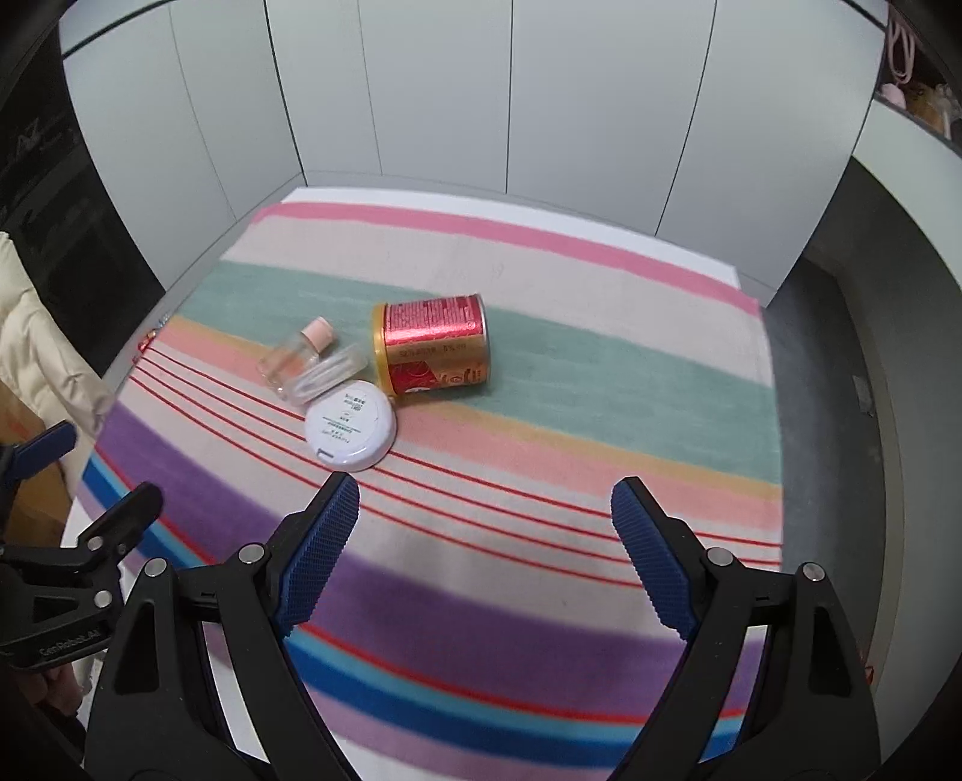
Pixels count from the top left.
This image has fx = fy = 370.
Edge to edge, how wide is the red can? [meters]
0.061m
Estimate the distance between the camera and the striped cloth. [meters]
0.158m
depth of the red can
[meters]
0.195m
